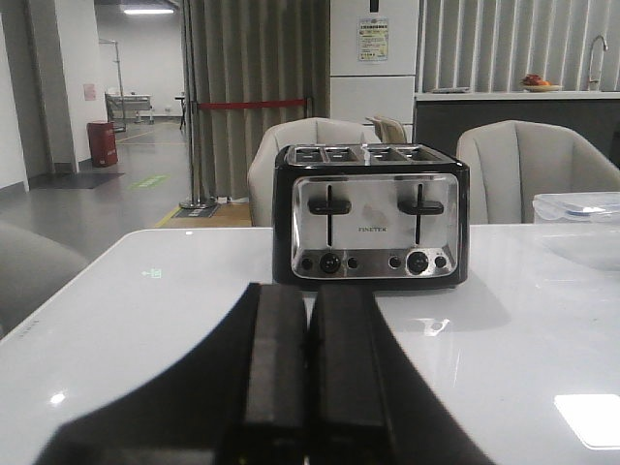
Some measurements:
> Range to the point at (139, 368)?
approx. 468 mm
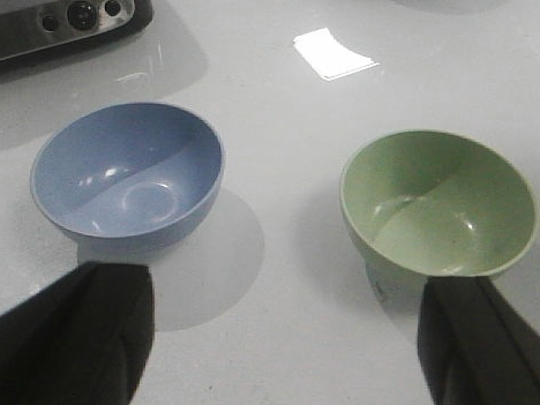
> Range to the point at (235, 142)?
approx. 490 mm
